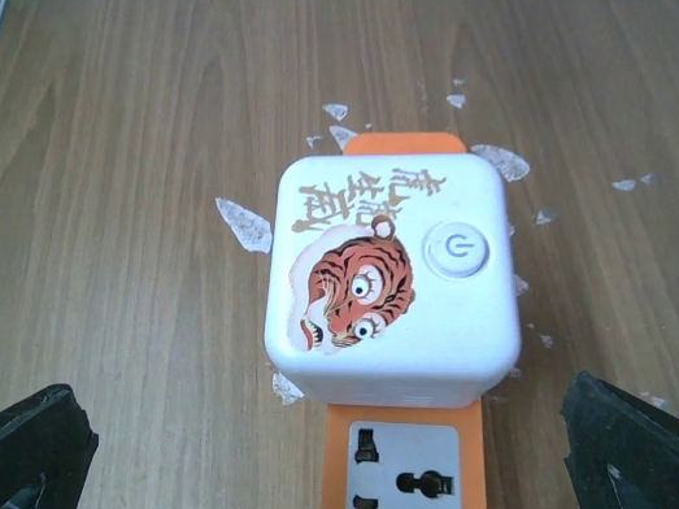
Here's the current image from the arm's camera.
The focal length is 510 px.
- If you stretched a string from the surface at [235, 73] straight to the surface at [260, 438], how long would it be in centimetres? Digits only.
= 18.1
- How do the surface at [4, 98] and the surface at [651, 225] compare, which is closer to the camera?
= surface at [651, 225]
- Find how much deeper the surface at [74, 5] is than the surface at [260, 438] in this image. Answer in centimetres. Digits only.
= 10.2
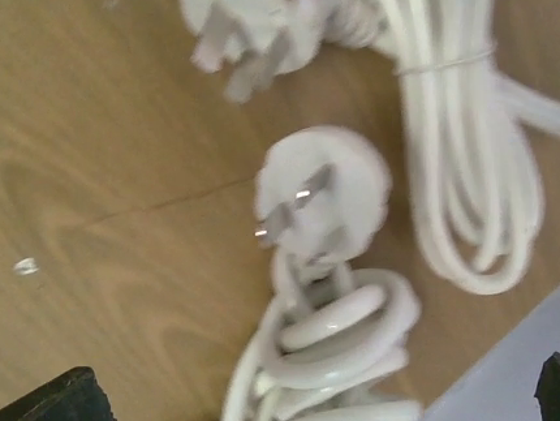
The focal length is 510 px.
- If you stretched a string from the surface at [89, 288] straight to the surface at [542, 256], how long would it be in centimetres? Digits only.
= 19.0
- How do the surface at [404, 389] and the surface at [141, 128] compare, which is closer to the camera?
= surface at [141, 128]
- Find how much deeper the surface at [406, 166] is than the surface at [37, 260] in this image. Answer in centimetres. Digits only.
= 3.6
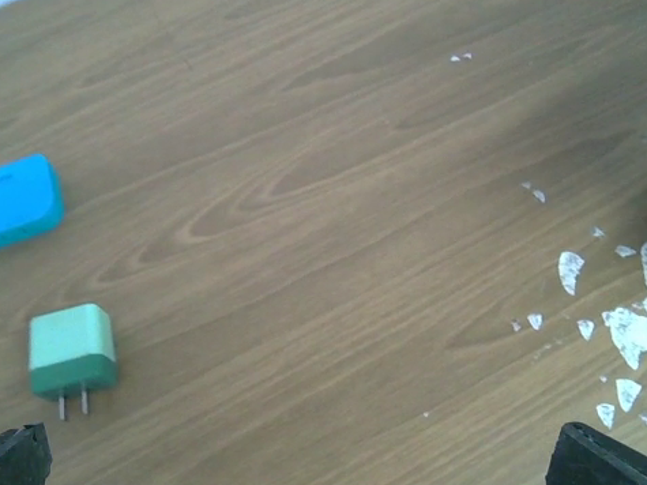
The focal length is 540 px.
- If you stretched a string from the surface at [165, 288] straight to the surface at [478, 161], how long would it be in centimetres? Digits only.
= 21.7
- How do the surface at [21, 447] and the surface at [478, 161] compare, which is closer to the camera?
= surface at [21, 447]
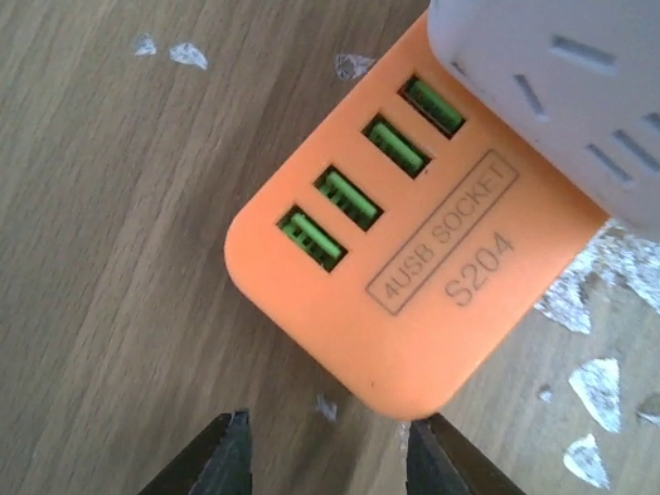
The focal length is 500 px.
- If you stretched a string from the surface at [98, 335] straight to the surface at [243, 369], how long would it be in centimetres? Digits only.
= 3.5
